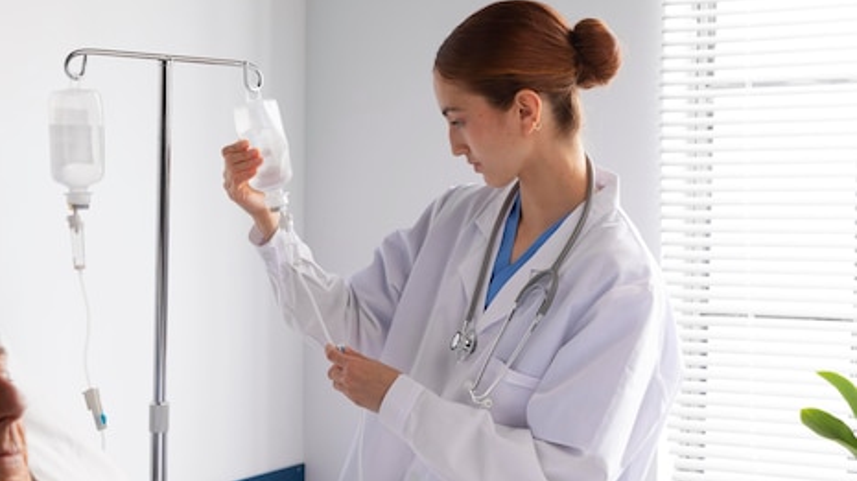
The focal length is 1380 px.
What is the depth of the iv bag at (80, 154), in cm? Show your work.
Edges: (75, 86), (79, 207)
Physical size ≈ 18.1 cm
Size in pixels = sqrt((79 - 75)^2 + (207 - 86)^2) = 121 px
Distance from the camera = focal length * physical size / size in pixels = 1380 * 18.1 / 121 = 206.4 cm
